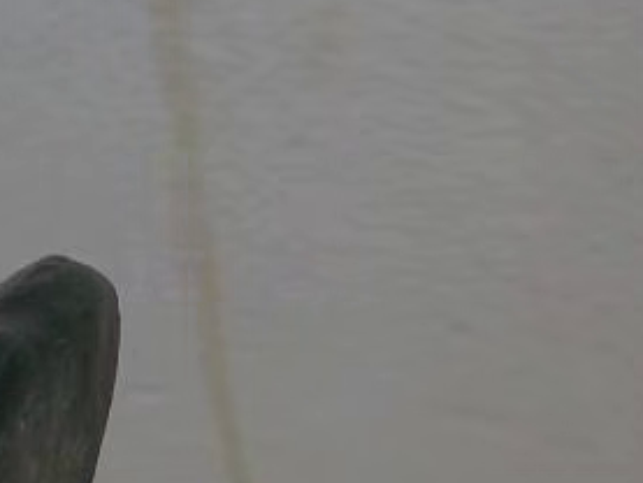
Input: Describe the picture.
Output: A dark, rounded fingertip-like shape sits at the lower left in front of a blurry, plain greyish surface with a faint yellowish-brown streak running down it.
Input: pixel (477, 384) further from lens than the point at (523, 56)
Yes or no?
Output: Yes.
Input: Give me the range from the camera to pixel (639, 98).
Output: 206 mm.
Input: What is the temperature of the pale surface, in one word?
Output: Unknown
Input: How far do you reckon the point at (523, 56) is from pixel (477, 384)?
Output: 97 mm.
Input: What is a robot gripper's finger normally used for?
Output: Gripping and holding objects
